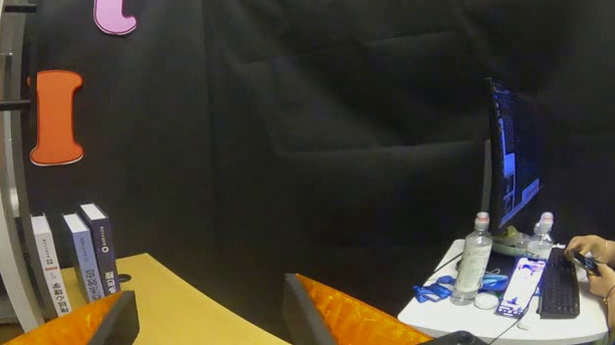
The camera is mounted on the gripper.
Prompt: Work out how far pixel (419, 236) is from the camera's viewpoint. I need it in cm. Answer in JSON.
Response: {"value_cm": 90.0}

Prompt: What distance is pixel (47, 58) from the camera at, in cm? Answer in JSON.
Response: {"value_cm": 61.6}

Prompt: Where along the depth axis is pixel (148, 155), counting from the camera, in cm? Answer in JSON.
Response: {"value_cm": 93.5}

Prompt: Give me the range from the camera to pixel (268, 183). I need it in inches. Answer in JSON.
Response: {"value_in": 43.9}

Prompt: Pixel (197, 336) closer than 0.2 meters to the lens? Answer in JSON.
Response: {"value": false}

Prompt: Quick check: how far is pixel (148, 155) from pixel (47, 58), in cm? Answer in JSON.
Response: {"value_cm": 48.0}

